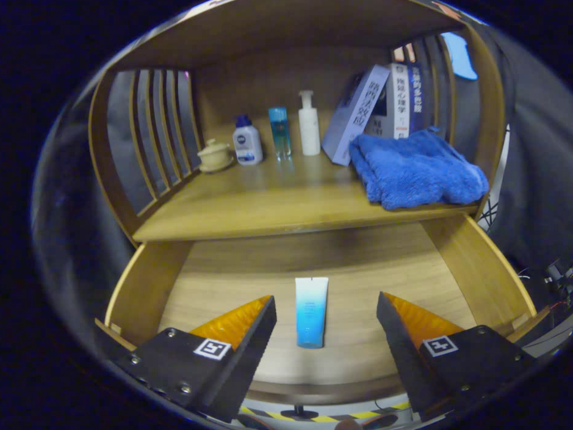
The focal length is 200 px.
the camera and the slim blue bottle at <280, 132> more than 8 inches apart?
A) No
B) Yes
B)
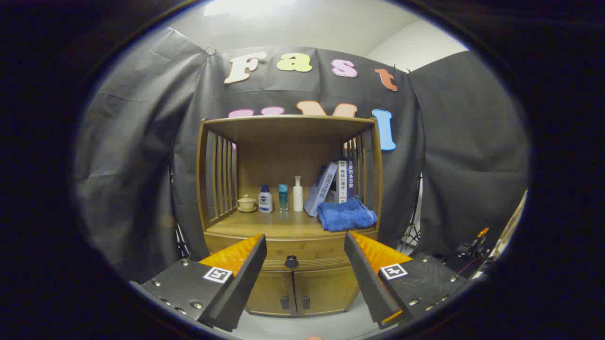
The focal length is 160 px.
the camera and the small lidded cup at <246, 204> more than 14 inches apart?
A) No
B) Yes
B)
